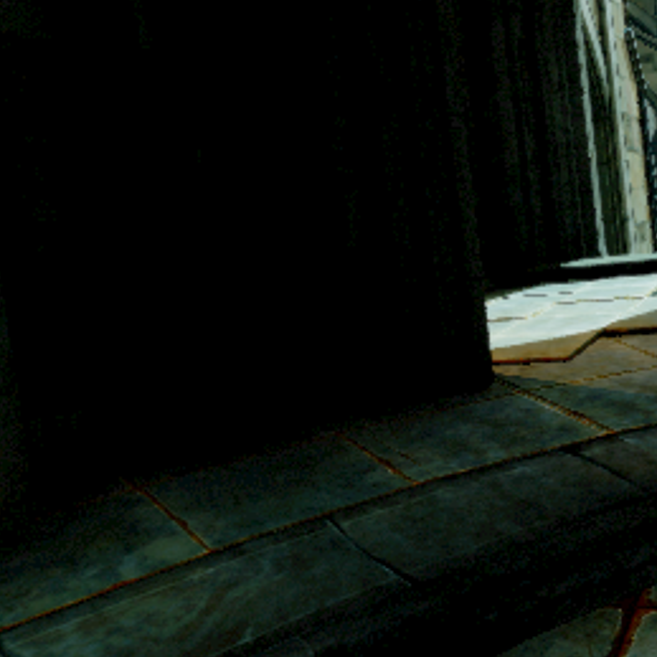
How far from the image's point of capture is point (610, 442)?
294 cm

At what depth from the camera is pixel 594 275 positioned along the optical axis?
8274 mm

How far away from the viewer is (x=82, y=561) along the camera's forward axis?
9.18 feet

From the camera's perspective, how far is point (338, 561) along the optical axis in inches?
94.1

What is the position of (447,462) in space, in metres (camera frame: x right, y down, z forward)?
(0.48, 0.49, 3.08)

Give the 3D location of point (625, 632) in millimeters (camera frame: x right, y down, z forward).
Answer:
(689, 690, 1819)

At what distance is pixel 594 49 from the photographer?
11.6 metres

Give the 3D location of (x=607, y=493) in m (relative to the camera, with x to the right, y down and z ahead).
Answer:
(0.89, 0.51, 2.47)

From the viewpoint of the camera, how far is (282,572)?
2401 millimetres

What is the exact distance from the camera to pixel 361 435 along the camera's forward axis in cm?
369

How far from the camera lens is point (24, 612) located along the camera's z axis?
2501 mm

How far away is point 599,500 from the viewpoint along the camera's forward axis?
2422mm

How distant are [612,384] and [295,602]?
7.23ft
